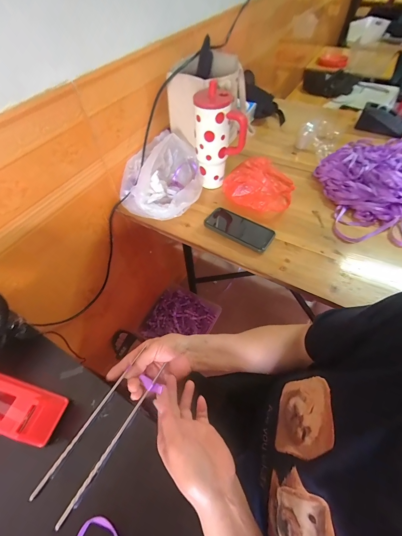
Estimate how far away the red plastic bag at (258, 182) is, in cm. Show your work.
Endpoints: (222, 186), (294, 186)
True size ≈ 19.4 cm
Size in the image = 294 - 222 = 72 px
Focal length ≈ 240 px
Depth = focal length × true size / size in the image = 240 × 19.4 / 72 = 64.7 cm
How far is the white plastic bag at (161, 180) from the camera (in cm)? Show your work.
Endpoints: (165, 130), (165, 220)
True size ≈ 23.9 cm
Size in the image = 220 - 130 = 90 px
Depth = focal length × true size / size in the image = 240 × 23.9 / 90 = 63.7 cm
